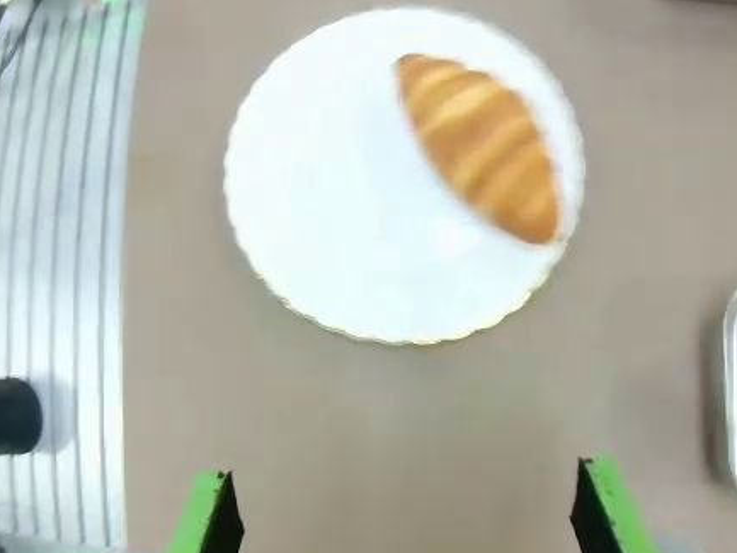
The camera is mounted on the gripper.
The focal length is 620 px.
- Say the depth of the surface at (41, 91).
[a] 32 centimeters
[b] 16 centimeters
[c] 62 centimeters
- c
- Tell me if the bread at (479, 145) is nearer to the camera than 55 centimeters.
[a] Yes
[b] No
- a
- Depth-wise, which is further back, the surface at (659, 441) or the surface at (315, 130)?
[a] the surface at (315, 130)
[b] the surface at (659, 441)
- a
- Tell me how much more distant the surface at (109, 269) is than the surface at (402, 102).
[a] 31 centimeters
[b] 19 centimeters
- b
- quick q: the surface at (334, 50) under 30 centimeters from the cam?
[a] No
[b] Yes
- a
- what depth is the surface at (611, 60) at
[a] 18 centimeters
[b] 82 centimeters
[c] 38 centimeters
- c
